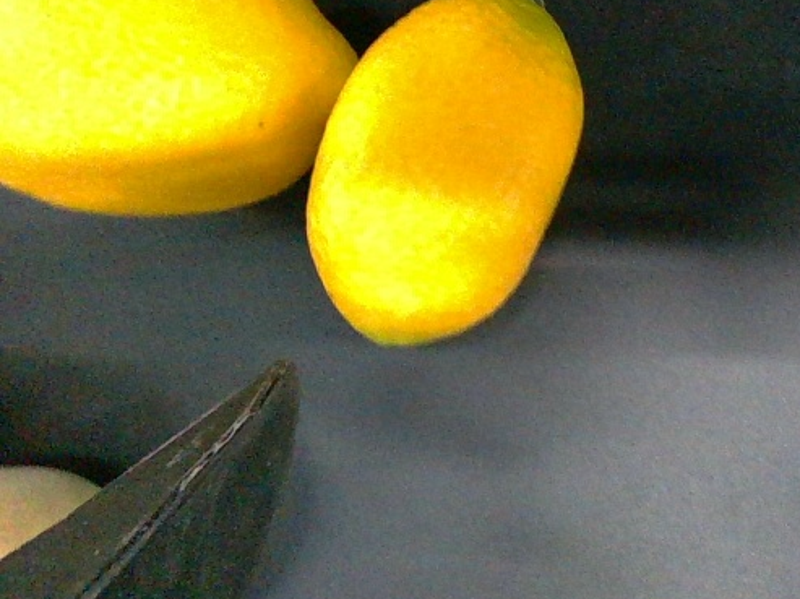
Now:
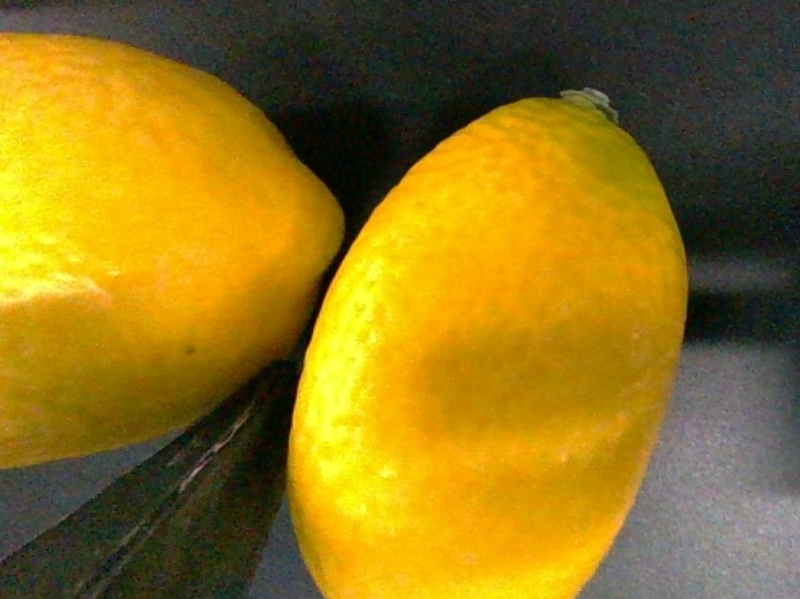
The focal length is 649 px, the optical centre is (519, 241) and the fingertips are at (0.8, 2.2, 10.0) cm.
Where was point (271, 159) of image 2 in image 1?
[319, 18]
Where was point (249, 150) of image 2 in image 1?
[306, 8]
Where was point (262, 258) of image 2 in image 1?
[310, 75]
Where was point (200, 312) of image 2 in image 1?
[270, 100]
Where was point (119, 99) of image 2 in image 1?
out of view
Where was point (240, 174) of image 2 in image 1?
[301, 20]
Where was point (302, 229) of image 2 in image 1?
[335, 64]
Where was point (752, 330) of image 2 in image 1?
[662, 228]
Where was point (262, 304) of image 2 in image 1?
[307, 105]
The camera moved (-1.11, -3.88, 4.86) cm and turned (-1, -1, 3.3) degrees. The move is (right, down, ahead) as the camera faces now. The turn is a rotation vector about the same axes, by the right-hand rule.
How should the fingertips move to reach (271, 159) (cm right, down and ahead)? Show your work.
In image 1: (319, 18)
Lens distortion: small
Corrected for the turn = (319, 18) rotated by (1, 1, -3.3) degrees = (317, 18)
Parallax in y = 18 - 159 = -141 px
Pixels from centre = 18 - 241 = -223 px
Depth = (focal length * move down - pixels from centre * move ahead) / parallax = (649 * (-3.88) - (-223) * 4.86) / (-141) = (-2518.12 - (-1083.78)) / (-141) = -1434.34 / (-141) = 10.2 cm
Right of the camera = (x - centre x) * depth / focal length = (271 - 519) * 10.2 / 649 = -3.9 cm
Down from the camera = (y - centre y) * depth / focal length = (159 - 241) * 10.2 / 649 = -1.3 cm
Offset = (right, down, depth) - fingertips = (-3.9, -1.3, 10.2) - (0.8, 2.2, 10.0) = (-4.7, -3.5, 0.2) cm
Would the fingertips close on that exact spot? no
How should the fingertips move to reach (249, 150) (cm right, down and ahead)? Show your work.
In image 1: (306, 8)
Lens distortion: small
Corrected for the turn = (306, 8) rotated by (1, 1, -3.3) degrees = (304, 9)
Parallax in y = 9 - 150 = -141 px
Pixels from centre = 9 - 241 = -232 px
Depth = (focal length * move down - pixels from centre * move ahead) / parallax = (649 * (-3.88) - (-232) * 4.86) / (-141) = (-2518.12 - (-1127.52)) / (-141) = -1390.6 / (-141) = 9.9 cm
Right of the camera = (x - centre x) * depth / focal length = (249 - 519) * 9.9 / 649 = -4.1 cm
Down from the camera = (y - centre y) * depth / focal length = (150 - 241) * 9.9 / 649 = -1.4 cm
Offset = (right, down, depth) - fingertips = (-4.1, -1.4, 9.9) - (0.8, 2.2, 10.0) = (-4.9, -3.6, -0.1) cm
Would the fingertips close on that exact spot? no
